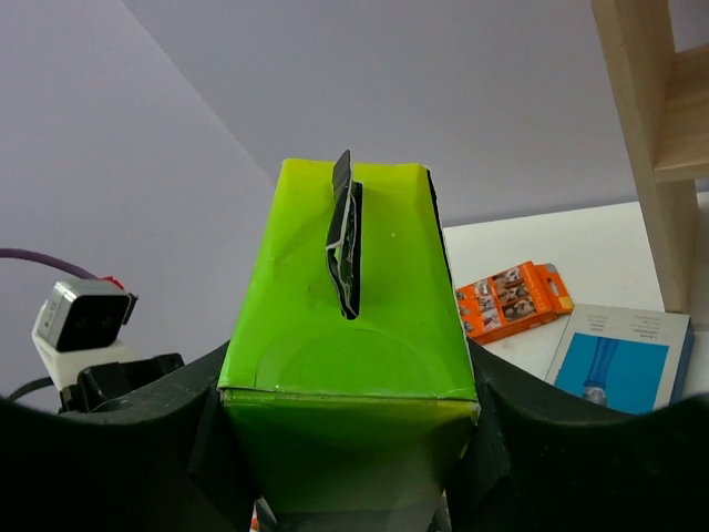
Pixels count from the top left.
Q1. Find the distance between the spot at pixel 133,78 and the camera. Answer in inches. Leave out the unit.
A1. 29.3

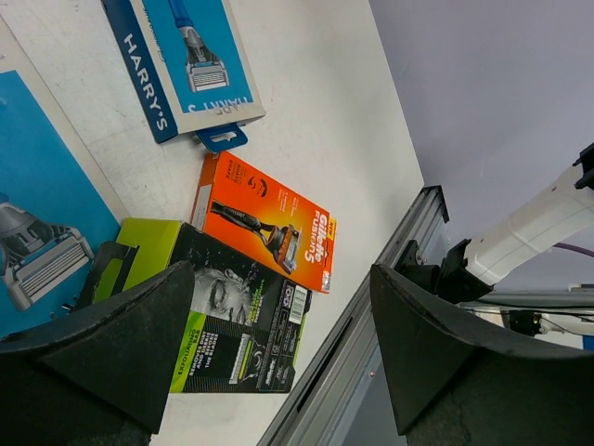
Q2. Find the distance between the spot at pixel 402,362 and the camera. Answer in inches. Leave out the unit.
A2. 4.2

